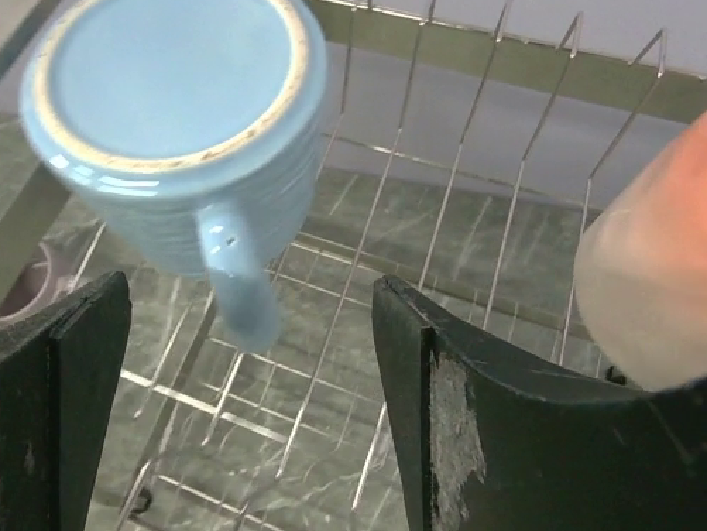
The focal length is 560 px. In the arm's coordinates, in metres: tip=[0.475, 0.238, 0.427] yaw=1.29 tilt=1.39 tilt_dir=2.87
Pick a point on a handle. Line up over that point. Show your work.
Handle: pixel (247, 302)
Spot straight below the gripper: (272, 319)
Gap right in the picture ≈ -0.007 m
Gap up in the picture ≈ 0.002 m
Picture right, in the arm's axes = (cos(yaw), sin(yaw)) = (cos(1.29), sin(1.29)) = (0.277, 0.961)
Picture up, in the arm's axes = (-sin(yaw), cos(yaw)) = (-0.961, 0.277)
Move = gap right · picture right + gap up · picture up = -0.007 · (0.277, 0.961) + 0.002 · (-0.961, 0.277) = (-0.004, -0.006) m
New position = tip + move = (0.475, 0.238) + (-0.004, -0.006) = (0.471, 0.232) m
Distance to move = √((-0.004)² + (-0.006)²) = 0.007 m
Lined up before moving (within 0.02 m)? 0.007 < 0.02, so yes
